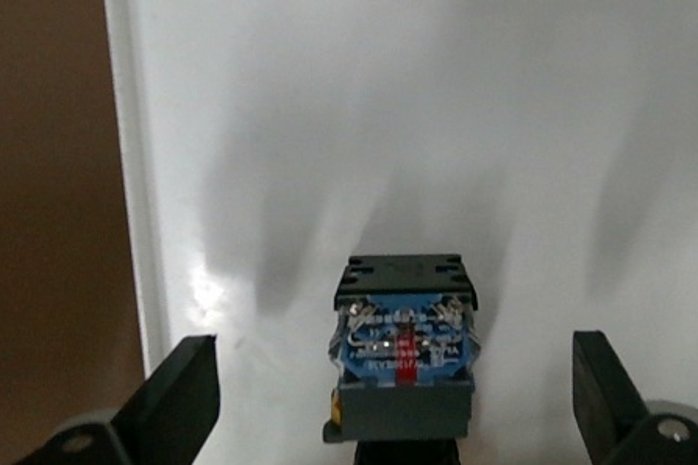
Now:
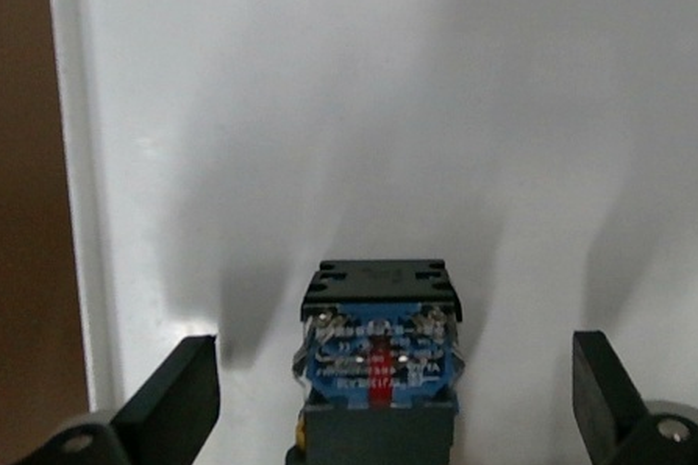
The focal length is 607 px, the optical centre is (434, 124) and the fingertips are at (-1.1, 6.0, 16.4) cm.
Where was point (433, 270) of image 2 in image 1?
[451, 264]
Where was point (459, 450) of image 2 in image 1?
[476, 422]
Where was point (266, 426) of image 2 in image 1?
[303, 402]
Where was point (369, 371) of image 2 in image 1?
[396, 353]
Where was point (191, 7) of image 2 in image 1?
[230, 30]
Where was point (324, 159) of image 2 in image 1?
[350, 163]
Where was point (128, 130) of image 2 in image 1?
[176, 141]
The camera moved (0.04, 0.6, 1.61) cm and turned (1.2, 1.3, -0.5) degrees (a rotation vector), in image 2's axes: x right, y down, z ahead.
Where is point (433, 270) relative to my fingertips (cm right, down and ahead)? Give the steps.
Same point in image 1: (451, 264)
Lens distortion: small
Without the rotation = (451, 264) rotated by (-1.2, -1.3, 0.5) degrees = (436, 277)
Parallax in y = 277 − 270 = 7 px, too small to triangulate
Depth by eye ≈ 14.8 cm
Right of the camera = (x − centre x) × depth / focal length = (433 − 434) × 14.8 / 607 = 0.0 cm
Down from the camera = (y − centre y) × depth / focal length = (270 − 124) × 14.8 / 607 = 3.6 cm
From the fingertips = (right, down, depth) − fingertips = (0.0, 3.6, 14.8) − (-1.1, 6.0, 16.4) = (1.1, -2.4, -1.6) cm
Between the fingers? no
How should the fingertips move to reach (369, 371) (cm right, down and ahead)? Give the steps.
Same point in image 1: (396, 353)
Lens distortion: small, but the shift is too small to rely on once the turn is undone
Depth by eye ≈ 12.8 cm
Right of the camera = (x − centre x) × depth / focal length = (369 − 434) × 12.8 / 607 = -1.4 cm
Down from the camera = (y − centre y) × depth / focal length = (371 − 124) × 12.8 / 607 = 5.2 cm
From the fingertips = (right, down, depth) − fingertips = (-1.4, 5.2, 12.8) − (-1.1, 6.0, 16.4) = (-0.3, -0.8, -3.6) cm
Between the fingers? maybe
